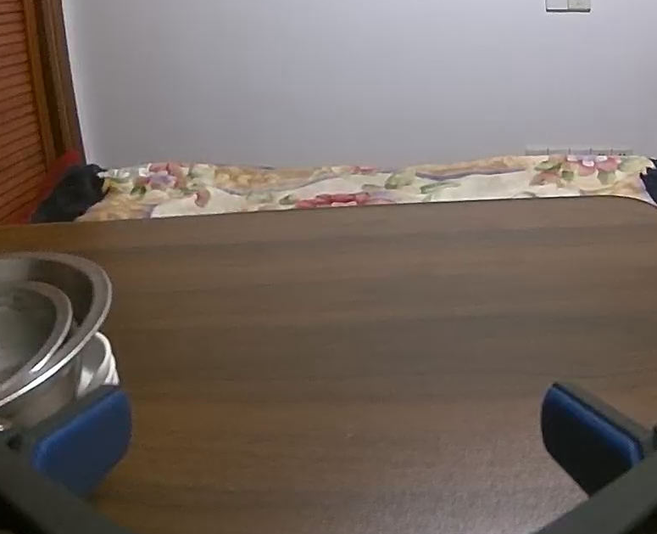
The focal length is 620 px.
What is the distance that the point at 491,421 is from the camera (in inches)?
10.50

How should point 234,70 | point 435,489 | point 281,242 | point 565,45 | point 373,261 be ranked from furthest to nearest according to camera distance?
point 234,70
point 565,45
point 281,242
point 373,261
point 435,489

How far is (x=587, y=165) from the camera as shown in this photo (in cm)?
141.3

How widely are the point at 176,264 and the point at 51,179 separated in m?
1.081

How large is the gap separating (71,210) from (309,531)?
4.071 ft

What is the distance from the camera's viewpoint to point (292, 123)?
2231 millimetres

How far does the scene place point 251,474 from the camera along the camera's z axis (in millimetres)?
251

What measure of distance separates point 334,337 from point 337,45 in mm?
1923

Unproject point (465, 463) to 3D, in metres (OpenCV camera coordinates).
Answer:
(0.055, 0.080, 0.243)

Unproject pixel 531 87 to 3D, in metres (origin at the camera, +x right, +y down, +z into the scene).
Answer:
(0.706, -0.623, 2.049)

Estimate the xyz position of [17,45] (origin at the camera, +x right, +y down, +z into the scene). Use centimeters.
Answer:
(-71.5, -49.8, 124.6)

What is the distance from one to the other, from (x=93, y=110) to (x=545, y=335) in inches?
92.68

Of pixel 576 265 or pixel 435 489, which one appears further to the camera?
pixel 576 265

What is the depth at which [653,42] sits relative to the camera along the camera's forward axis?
1900 millimetres

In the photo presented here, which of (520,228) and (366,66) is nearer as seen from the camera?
(520,228)

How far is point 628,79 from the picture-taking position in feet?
6.468

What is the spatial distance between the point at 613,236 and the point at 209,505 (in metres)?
0.343

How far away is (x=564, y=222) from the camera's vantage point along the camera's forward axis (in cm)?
46.5

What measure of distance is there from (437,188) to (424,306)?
104.2 centimetres

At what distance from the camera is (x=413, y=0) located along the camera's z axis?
78.47 inches

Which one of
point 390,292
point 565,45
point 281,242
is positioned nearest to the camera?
point 390,292

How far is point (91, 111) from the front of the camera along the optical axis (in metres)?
2.331

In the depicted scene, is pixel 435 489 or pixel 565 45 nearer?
pixel 435 489
